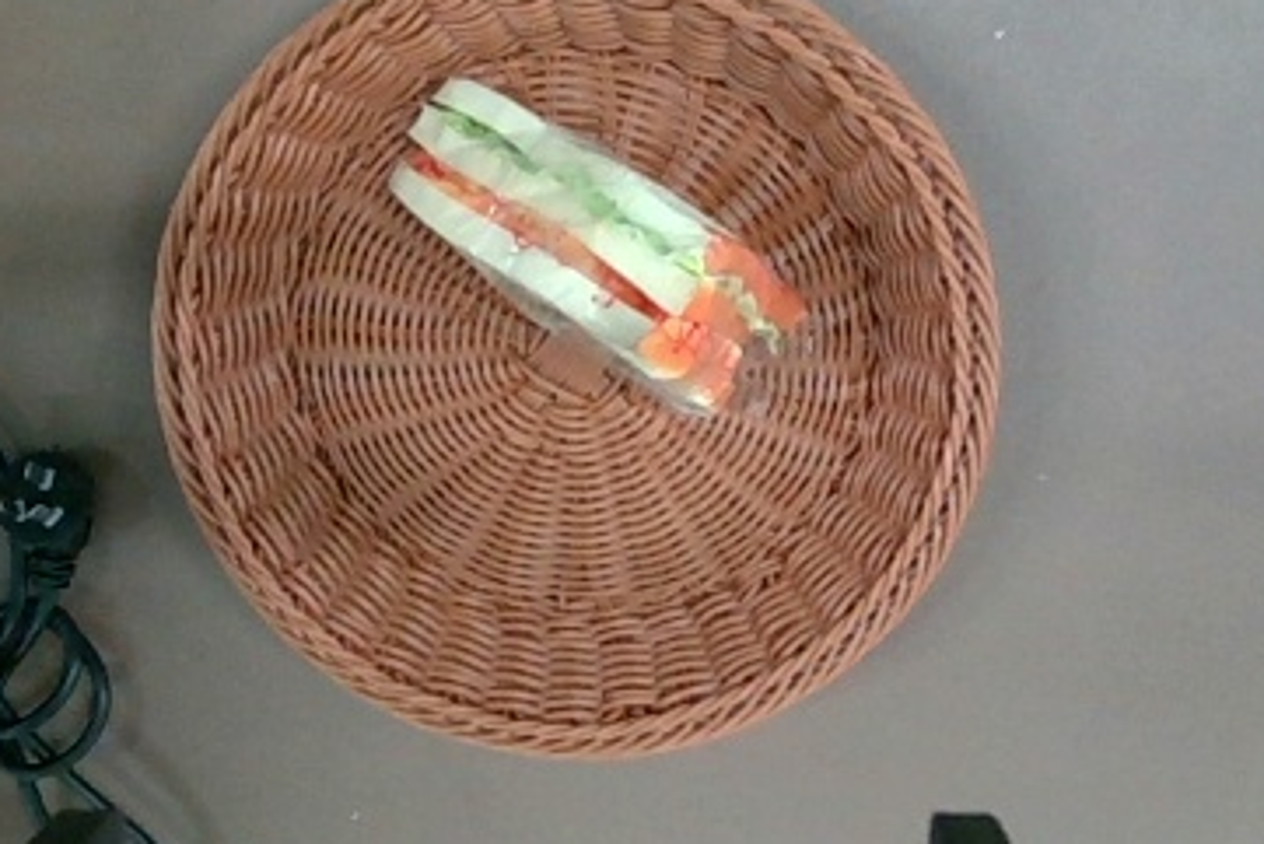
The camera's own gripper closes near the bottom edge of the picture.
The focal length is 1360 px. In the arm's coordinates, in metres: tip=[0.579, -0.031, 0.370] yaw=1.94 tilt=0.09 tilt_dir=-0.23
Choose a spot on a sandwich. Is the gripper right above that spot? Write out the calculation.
Sandwich: pixel (600, 243)
Where the gripper would land: (633, 379)
Error right in the image ≈ -0.010 m
Error up in the image ≈ 0.039 m
Image right, in the arm's axes = (cos(yaw), sin(yaw)) = (cos(1.94), sin(1.94)) = (-0.361, 0.933)
Image up, in the arm's axes = (-sin(yaw), cos(yaw)) = (-0.933, -0.361)
Move = error right × image right + error up × image up = -0.010 × (-0.361, 0.933) + 0.039 × (-0.933, -0.361) = (-0.033, -0.023) m
New position = tip + move = (0.579, -0.031) + (-0.033, -0.023) = (0.546, -0.054) m
Distance to move = √((-0.033)² + (-0.023)²) = 0.040 m
Lined up (within 0.02 m)? 0.040 ≥ 0.02, so no
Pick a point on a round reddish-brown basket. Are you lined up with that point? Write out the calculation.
Round reddish-brown basket: pixel (526, 558)
Where the gripper would land: (633, 379)
Error right in the image ≈ -0.048 m
Error up in the image ≈ -0.096 m
Image right, in the arm's axes = (cos(yaw), sin(yaw)) = (cos(1.94), sin(1.94)) = (-0.361, 0.933)
Image up, in the arm's axes = (-sin(yaw), cos(yaw)) = (-0.933, -0.361)
Move = error right × image right + error up × image up = -0.048 × (-0.361, 0.933) + (-0.096) × (-0.933, -0.361) = (0.107, -0.010) m
New position = tip + move = (0.579, -0.031) + (0.107, -0.010) = (0.686, -0.041) m
Distance to move = √(0.107² + (-0.010)²) = 0.107 m
Lined up (within 0.02 m)? 0.107 ≥ 0.02, so no
